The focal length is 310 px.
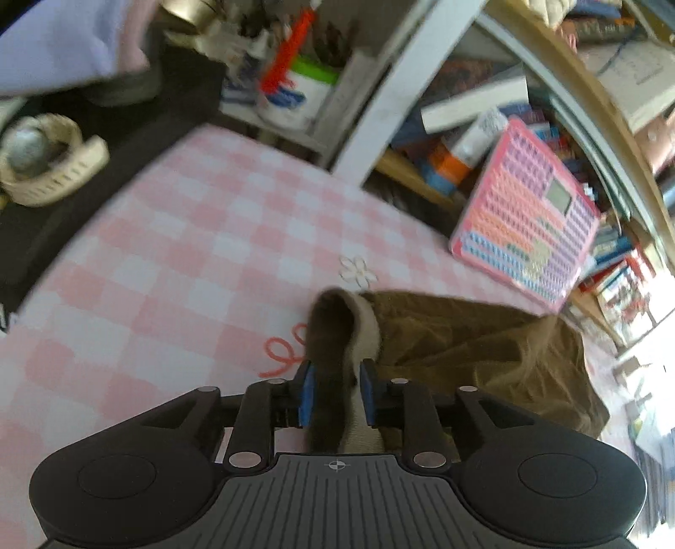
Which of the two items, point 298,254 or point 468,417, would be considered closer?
point 468,417

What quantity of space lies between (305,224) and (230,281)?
0.10 m

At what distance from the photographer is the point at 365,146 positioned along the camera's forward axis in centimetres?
34.3

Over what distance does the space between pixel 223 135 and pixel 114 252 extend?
0.21 m

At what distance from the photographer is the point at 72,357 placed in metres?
0.12

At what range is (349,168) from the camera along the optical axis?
36.3 cm

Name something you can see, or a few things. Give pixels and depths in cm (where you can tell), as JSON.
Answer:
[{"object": "bookshelf", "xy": [464, 126]}, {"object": "trousers", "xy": [485, 351]}, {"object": "pink checked table cover", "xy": [177, 253], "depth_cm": 19.3}, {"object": "woven basket", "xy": [46, 161]}]

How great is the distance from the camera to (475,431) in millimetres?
69

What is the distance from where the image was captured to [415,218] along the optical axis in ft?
1.35

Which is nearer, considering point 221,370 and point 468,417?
point 468,417

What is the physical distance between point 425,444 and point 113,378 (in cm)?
14.8

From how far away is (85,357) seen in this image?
0.401ft

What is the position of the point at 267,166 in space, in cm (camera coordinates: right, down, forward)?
(-7.6, -13.4, 31.4)

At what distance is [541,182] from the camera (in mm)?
370

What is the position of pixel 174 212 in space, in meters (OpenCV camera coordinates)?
(-0.125, -0.060, 0.212)

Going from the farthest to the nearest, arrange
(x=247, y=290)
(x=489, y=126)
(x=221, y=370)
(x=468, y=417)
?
(x=489, y=126) > (x=247, y=290) > (x=221, y=370) > (x=468, y=417)

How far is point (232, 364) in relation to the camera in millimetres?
167

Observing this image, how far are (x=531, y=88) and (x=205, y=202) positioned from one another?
48.8cm
